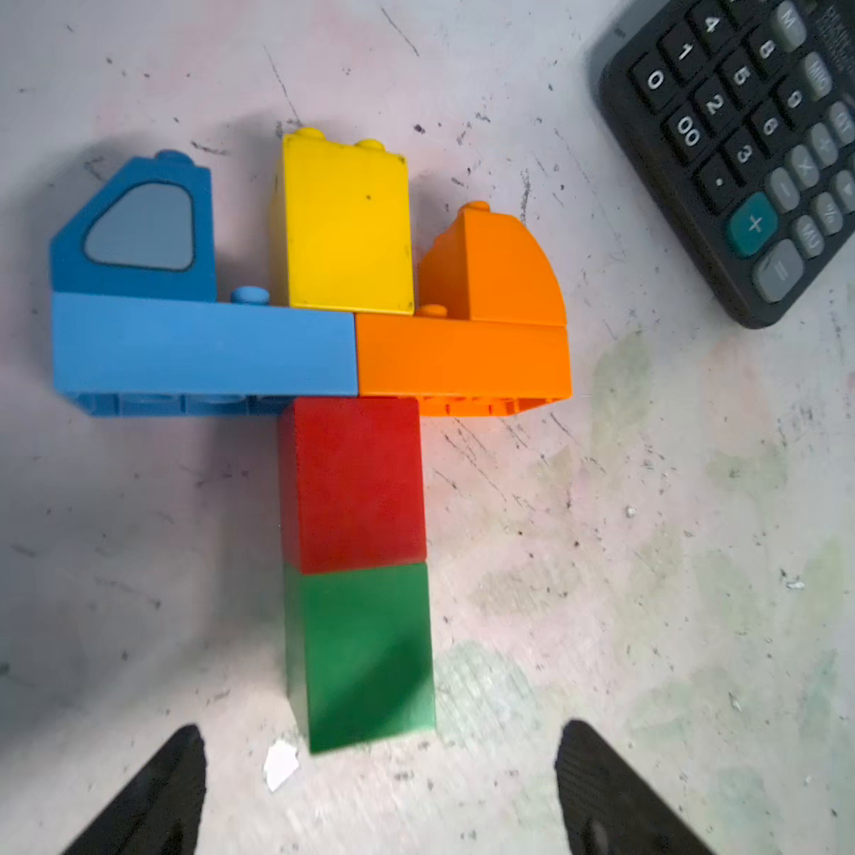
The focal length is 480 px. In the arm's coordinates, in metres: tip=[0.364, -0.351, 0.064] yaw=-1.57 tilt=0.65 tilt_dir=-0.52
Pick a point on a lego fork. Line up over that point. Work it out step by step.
Lego fork: pixel (350, 414)
Where the gripper would land: (358, 701)
Gap right in the image ≈ -0.003 m
Gap up in the image ≈ 0.062 m
Image right, in the arm's axes = (cos(yaw), sin(yaw)) = (cos(-1.57), sin(-1.57)) = (0.001, -1.000)
Image up, in the arm's axes = (-sin(yaw), cos(yaw)) = (1.000, 0.001)
Move = gap right × image right + gap up × image up = -0.003 × (0.001, -1.000) + 0.062 × (1.000, 0.001) = (0.062, 0.003) m
New position = tip + move = (0.364, -0.351) + (0.062, 0.003) = (0.426, -0.348) m
Distance to move = √(0.062² + 0.003²) = 0.062 m
Lined up before moving (within 0.02 m)? 0.062 ≥ 0.02, so no
